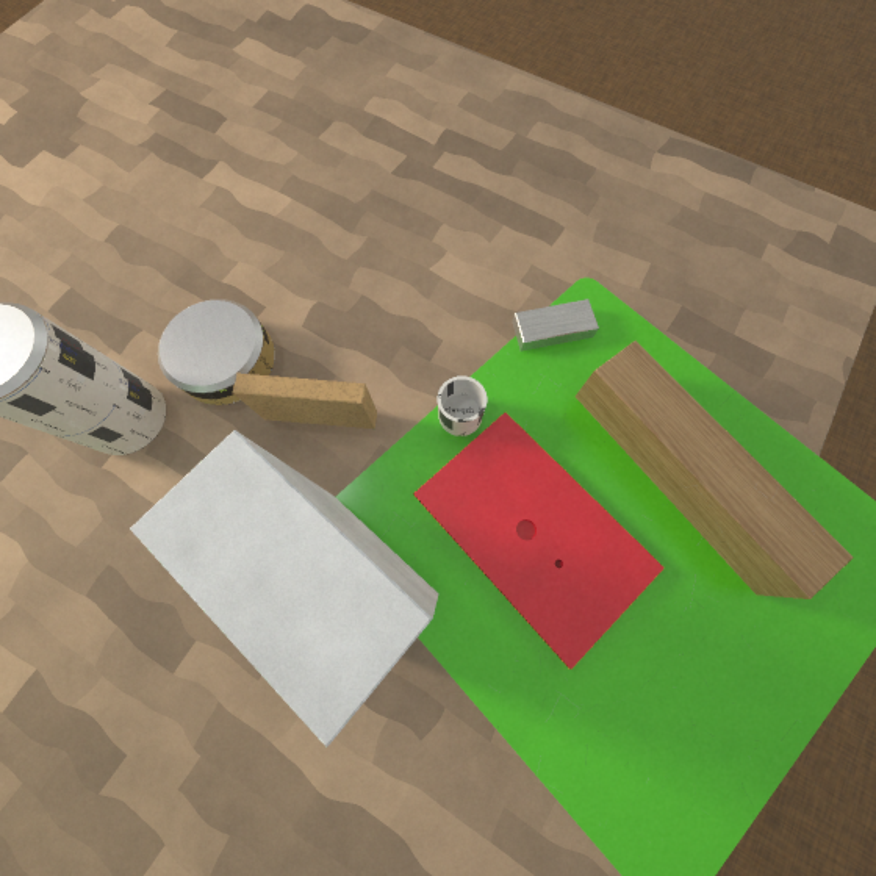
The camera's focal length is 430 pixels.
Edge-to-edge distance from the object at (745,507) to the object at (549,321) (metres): 0.03
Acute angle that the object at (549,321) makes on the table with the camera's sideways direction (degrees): 12
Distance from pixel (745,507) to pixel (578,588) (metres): 0.12
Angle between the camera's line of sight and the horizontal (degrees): 73
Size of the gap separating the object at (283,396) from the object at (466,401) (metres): 0.05
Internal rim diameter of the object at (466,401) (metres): 0.03
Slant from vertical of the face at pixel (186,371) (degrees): 90
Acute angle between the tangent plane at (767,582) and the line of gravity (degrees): 0
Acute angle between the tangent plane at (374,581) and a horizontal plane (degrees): 1
